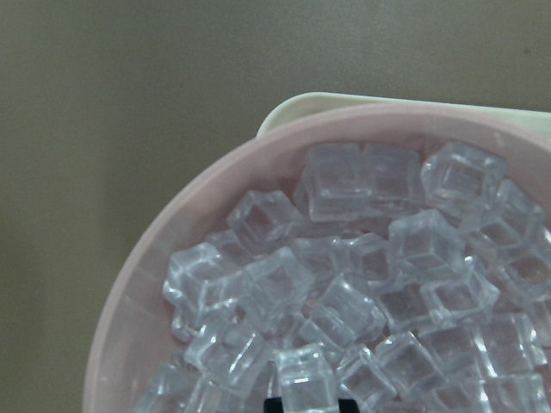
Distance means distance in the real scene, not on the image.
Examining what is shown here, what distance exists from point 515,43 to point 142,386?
0.861ft

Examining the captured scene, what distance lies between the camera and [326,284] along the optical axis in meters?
0.167

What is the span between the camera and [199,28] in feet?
0.758

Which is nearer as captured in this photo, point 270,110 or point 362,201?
point 362,201

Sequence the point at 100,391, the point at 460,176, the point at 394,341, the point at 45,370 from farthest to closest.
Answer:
the point at 45,370 > the point at 394,341 > the point at 460,176 > the point at 100,391

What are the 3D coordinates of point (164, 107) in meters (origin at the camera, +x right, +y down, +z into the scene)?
(-0.065, -0.057, 0.230)

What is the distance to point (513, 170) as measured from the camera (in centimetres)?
14.5

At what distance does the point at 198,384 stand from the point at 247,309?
34 mm

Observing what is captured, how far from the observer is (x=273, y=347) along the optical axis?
160 millimetres

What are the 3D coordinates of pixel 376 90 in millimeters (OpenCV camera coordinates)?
(58, -66, 230)

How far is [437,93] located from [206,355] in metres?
0.188

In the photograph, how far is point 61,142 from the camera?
230 mm

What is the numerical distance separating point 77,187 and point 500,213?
0.215 meters

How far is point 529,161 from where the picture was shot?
139 millimetres

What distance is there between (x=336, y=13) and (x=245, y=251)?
6.05 inches

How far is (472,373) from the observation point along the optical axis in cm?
16.3

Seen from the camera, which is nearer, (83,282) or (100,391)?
(100,391)

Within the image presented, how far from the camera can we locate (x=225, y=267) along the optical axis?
16.0 centimetres

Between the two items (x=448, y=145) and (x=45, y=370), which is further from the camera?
(x=45, y=370)

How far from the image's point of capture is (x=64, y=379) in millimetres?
227

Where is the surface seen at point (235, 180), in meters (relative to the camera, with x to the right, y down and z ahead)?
(-0.015, -0.009, 0.146)

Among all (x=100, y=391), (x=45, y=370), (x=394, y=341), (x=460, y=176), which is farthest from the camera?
(x=45, y=370)

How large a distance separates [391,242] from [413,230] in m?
0.010
